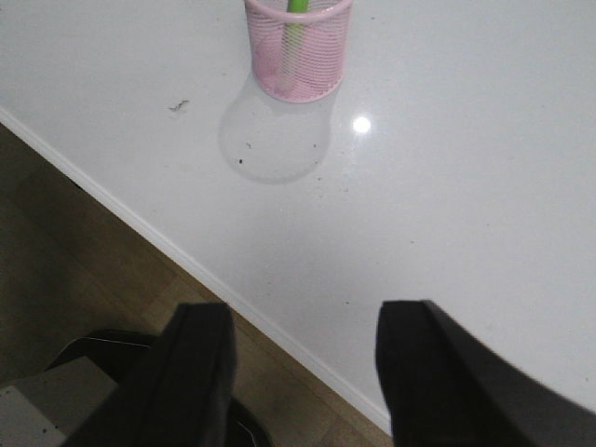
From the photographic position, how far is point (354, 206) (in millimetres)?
358

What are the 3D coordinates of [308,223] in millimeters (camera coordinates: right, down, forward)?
(11, 9, 352)

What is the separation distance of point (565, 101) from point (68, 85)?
0.425 meters

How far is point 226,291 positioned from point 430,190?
0.577ft

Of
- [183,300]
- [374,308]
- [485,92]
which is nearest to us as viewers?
[374,308]

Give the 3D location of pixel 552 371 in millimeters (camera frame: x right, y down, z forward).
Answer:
(175, 107, 314)

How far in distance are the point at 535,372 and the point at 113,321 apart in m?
1.012

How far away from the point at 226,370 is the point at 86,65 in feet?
1.263

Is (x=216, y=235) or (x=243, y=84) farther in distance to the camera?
(x=243, y=84)

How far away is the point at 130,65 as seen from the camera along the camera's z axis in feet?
1.333

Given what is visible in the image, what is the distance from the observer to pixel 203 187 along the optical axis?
0.364 metres

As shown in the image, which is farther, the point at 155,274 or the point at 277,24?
the point at 155,274

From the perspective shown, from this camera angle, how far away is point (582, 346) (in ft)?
1.048

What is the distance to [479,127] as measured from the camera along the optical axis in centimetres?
38.4

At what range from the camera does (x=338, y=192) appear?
1.188 ft

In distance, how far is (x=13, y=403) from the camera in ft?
2.479

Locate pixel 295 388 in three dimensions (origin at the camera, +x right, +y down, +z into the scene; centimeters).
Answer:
(0.1, 39.8, 104.2)

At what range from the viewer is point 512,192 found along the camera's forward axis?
1.189 ft

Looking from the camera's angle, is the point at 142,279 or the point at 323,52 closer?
the point at 323,52

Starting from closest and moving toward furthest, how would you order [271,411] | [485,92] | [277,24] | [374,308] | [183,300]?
1. [277,24]
2. [374,308]
3. [485,92]
4. [271,411]
5. [183,300]

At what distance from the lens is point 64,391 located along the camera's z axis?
86.7 centimetres

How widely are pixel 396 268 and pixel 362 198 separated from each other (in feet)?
0.198
